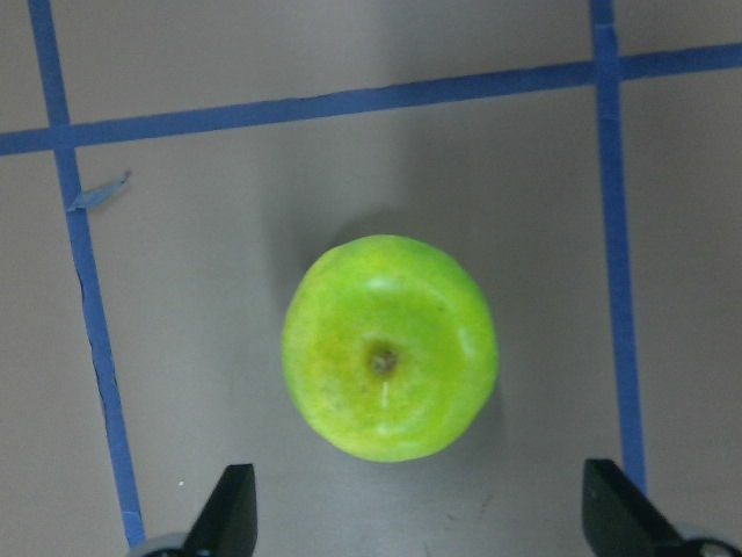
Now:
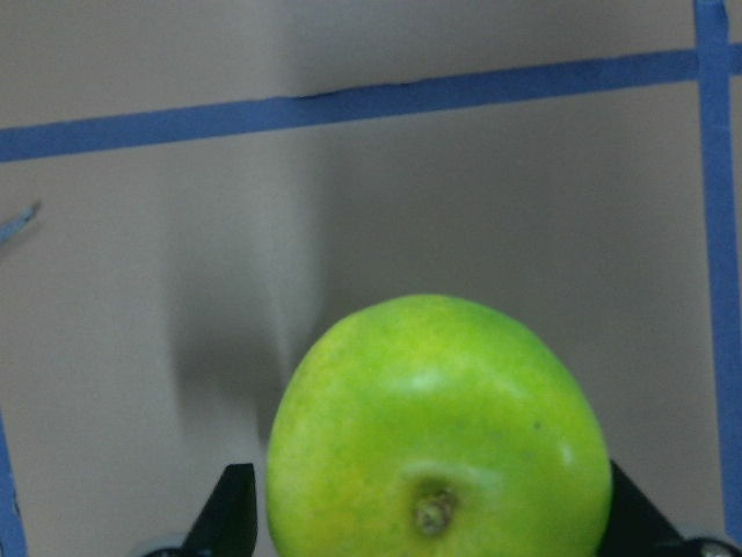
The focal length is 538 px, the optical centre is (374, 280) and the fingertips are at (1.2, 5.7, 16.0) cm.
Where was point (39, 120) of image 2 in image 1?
[128, 114]
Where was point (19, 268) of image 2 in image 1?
[116, 218]
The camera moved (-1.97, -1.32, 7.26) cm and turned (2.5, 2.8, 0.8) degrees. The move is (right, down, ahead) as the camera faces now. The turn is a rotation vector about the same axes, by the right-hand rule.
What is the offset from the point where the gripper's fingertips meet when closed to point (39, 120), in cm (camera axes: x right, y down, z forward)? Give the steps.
Match in image 1: (128, 114)
Lens distortion: small
Without the rotation = (128, 114) rotated by (-2.5, -2.8, -0.8) degrees = (97, 139)
Shift in x = 97 - 39 = 58 px
Pixels from centre = 97 - 374 = -277 px
Depth = (focal length * move right - pixels from centre * move ahead) / shift = (538 * (-1.97) - (-277) * 7.26) / 58 = (-1059.86 - (-2011.02)) / 58 = 951.16 / 58 = 16.4 cm
Right of the camera = (x - centre x) * depth / focal length = (39 - 374) * 16.4 / 538 = -10.2 cm
Down from the camera = (y - centre y) * depth / focal length = (120 - 280) * 16.4 / 538 = -4.9 cm
From the fingertips = (right, down, depth) - fingertips = (-10.2, -4.9, 16.4) - (1.2, 5.7, 16.0) = (-11.4, -10.6, 0.4) cm
Between the fingers? no
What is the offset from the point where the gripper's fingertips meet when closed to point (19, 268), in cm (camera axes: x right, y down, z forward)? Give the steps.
Match in image 1: (116, 218)
Lens distortion: small
Without the rotation = (116, 218) rotated by (-2.5, -2.8, -0.8) degrees = (83, 244)
Shift in x = 83 - 19 = 64 px
Pixels from centre = 83 - 374 = -291 px
Depth = (focal length * move right - pixels from centre * move ahead) / shift = (538 * (-1.97) - (-291) * 7.26) / 64 = (-1059.86 - (-2112.66)) / 64 = 1052.8 / 64 = 16.4 cm
Right of the camera = (x - centre x) * depth / focal length = (19 - 374) * 16.4 / 538 = -10.8 cm
Down from the camera = (y - centre y) * depth / focal length = (268 - 280) * 16.4 / 538 = -0.4 cm
From the fingertips = (right, down, depth) - fingertips = (-10.8, -0.4, 16.4) - (1.2, 5.7, 16.0) = (-12.0, -6.1, 0.4) cm
Between the fingers? no
